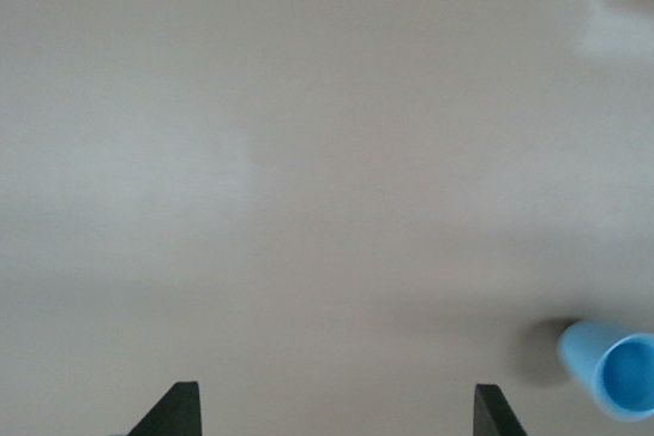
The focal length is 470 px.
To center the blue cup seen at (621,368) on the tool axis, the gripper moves 28.1 cm right and 10.7 cm down.
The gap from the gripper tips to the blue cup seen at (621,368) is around 43.8 cm.
